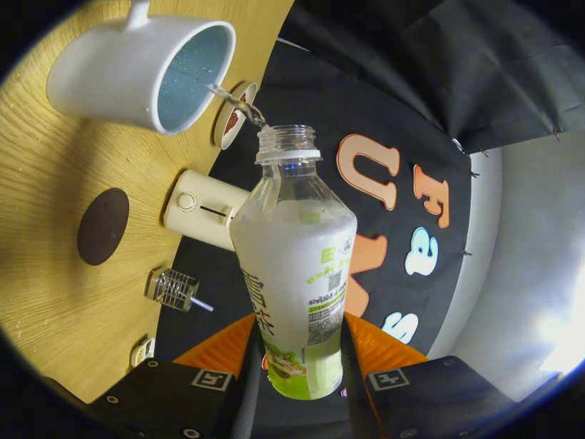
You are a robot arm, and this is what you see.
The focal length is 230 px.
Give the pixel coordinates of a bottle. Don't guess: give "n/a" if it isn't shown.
x=297, y=265

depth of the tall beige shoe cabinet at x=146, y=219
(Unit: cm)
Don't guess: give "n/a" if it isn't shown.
n/a

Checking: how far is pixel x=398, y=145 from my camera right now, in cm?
77.3

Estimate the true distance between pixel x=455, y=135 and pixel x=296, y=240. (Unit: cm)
130.2

